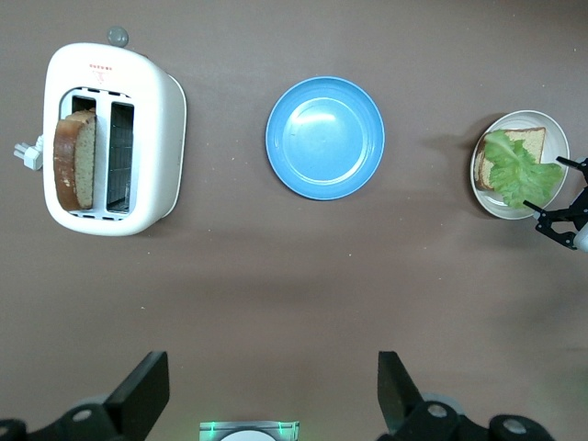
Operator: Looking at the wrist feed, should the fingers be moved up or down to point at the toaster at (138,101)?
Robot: up
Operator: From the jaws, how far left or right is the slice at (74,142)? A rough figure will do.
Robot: left: 8 in
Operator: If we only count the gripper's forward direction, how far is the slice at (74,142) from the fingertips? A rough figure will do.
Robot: 8 in
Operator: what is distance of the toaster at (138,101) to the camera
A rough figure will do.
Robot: 16 in
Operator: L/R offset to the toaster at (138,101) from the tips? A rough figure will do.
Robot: left: 7 in
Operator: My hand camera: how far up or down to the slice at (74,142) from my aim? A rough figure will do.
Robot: up: 5 in
